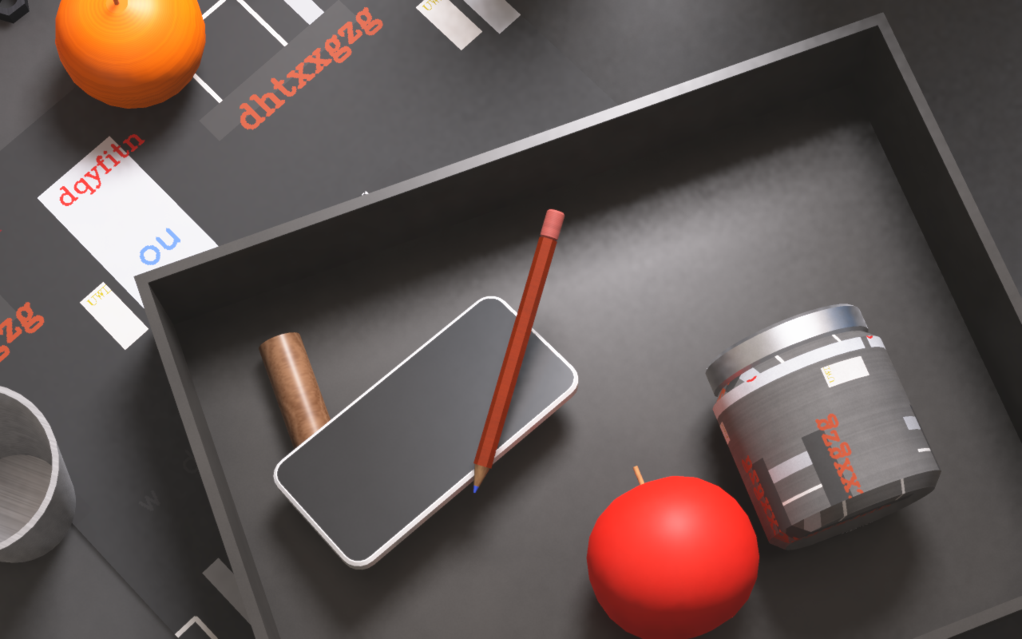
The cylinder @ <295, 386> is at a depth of 36 inches.
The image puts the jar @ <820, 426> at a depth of 33 inches.
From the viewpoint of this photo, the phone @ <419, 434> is 36 inches away.
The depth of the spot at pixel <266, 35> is 40 inches.
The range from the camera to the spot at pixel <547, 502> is 36 inches.
